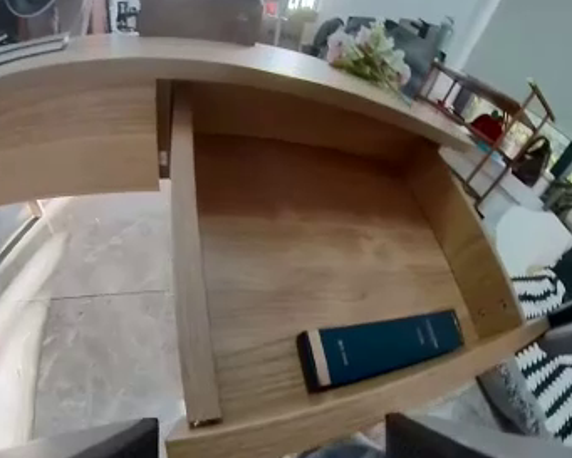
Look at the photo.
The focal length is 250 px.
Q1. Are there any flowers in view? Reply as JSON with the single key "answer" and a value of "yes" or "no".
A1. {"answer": "yes"}

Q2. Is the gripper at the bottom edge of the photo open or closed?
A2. It is open

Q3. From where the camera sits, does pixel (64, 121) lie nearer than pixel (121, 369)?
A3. Yep

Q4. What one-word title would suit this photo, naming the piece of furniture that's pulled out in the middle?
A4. Drawer

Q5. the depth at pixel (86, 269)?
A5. 19.1 inches

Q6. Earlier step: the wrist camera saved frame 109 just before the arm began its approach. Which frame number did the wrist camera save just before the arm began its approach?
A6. Frame 109

